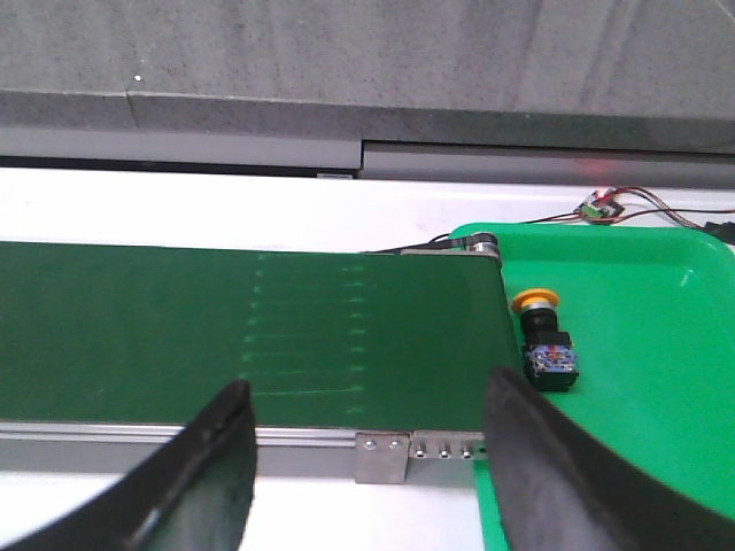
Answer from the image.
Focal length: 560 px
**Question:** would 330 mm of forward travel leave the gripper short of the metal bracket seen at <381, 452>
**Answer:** No

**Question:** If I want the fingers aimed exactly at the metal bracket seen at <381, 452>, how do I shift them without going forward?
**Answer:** Right by 7 mm; down by 165 mm

